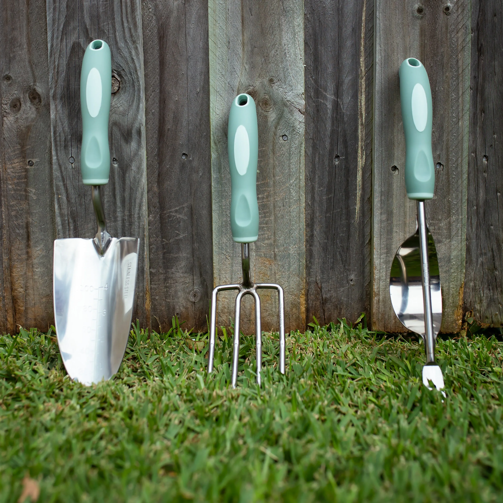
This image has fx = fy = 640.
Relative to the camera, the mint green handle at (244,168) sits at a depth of 58.1 cm.
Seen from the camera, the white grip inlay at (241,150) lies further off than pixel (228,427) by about 9.9 cm.
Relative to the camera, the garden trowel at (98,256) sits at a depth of 60.4 cm.
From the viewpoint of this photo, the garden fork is 57.8 cm away.
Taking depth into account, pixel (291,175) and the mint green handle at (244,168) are 8.4 cm apart.
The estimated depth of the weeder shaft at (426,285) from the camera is 56.9 cm.
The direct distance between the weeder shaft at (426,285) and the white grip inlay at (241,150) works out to 20.5 cm.
